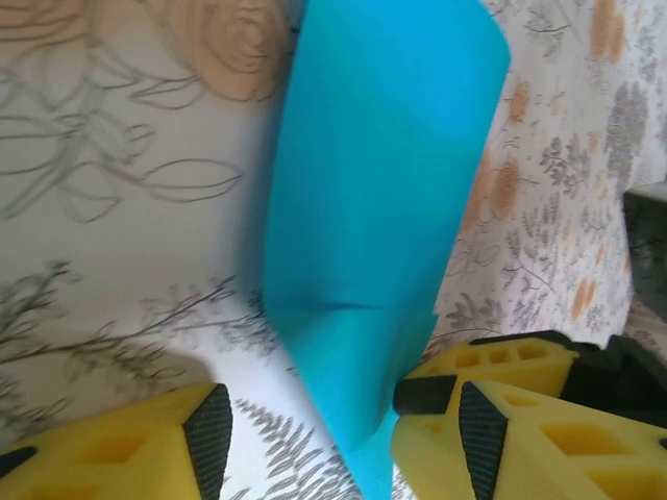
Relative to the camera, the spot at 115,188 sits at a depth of 7.1 centimeters.
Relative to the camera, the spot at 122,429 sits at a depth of 7.0 centimeters.
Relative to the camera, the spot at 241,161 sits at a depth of 8.7 centimeters.
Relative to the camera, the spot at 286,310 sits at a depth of 10.3 centimeters.
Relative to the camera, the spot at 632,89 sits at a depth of 32.8 centimeters.
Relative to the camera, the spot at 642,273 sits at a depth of 14.5 centimeters.
